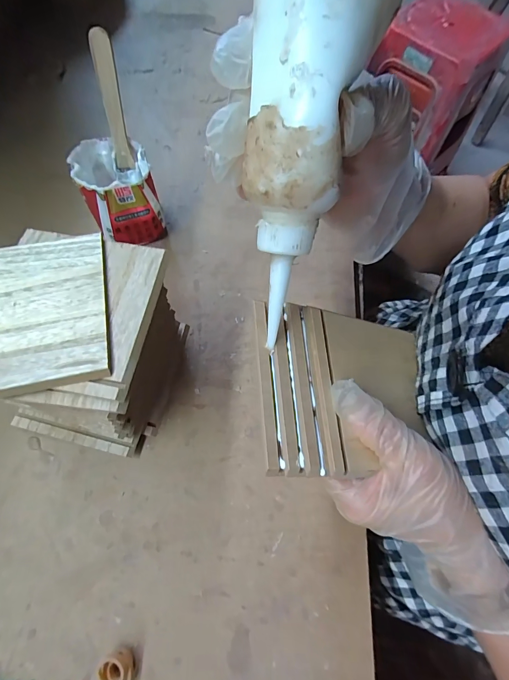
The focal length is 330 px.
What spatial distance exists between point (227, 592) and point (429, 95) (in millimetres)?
1209

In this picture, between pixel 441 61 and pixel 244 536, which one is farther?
pixel 441 61

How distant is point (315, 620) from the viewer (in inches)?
8.74

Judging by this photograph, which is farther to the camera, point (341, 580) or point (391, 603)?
point (391, 603)

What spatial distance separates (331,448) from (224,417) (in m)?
0.122

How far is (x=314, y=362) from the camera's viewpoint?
21.0cm

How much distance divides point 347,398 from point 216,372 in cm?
14.2

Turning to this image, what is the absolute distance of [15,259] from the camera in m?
0.217

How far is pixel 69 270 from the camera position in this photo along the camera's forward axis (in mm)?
215

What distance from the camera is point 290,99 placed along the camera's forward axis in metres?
0.134

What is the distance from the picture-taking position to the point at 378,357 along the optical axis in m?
0.238

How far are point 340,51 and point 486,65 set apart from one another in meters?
1.153

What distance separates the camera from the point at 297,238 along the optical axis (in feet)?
0.557

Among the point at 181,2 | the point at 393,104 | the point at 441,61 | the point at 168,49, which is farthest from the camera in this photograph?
the point at 441,61

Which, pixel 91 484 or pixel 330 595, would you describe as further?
pixel 91 484

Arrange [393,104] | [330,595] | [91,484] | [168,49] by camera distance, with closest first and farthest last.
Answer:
[393,104] → [330,595] → [91,484] → [168,49]

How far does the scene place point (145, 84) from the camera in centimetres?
47.3

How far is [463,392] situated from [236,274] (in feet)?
0.765

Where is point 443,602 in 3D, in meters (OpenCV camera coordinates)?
(0.118, 0.164, 0.202)

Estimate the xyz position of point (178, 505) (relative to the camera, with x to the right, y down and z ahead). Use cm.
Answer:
(-6.1, 13.2, 25.3)

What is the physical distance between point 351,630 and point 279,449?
153 millimetres

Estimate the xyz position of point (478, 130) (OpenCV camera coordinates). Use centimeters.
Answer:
(99.9, -92.9, 155.2)

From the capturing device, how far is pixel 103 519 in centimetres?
24.5
